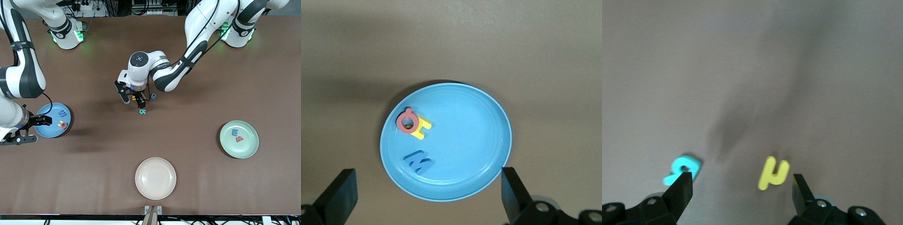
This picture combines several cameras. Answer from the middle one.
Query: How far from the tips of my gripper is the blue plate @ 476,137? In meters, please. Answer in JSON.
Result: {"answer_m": 0.235}
